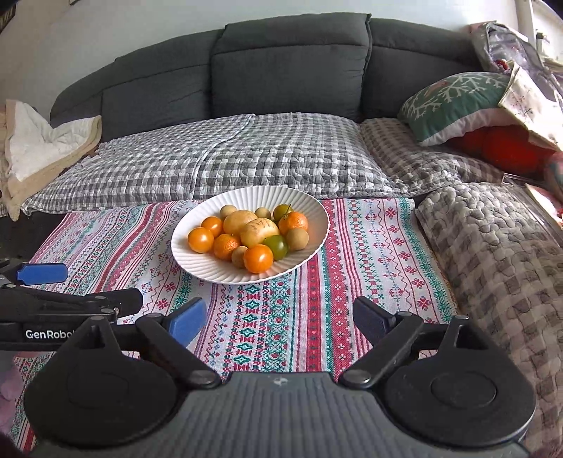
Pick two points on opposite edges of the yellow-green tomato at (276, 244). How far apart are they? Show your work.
True size ≈ 2.9 cm
Edges: (270, 236), (284, 256)
Size in pixels = √((284 - 270)² + (256 - 236)²) = 24 px
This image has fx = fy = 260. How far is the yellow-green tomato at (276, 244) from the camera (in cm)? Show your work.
Depth = focal length · true size / size in pixels = 260 · 2.9 / 24 = 31.4 cm
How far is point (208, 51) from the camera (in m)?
0.849
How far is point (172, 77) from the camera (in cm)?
87.5
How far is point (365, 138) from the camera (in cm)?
71.4
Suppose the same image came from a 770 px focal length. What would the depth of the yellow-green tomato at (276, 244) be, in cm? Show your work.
Depth = focal length · true size / size in pixels = 770 · 2.9 / 24 = 93.0 cm
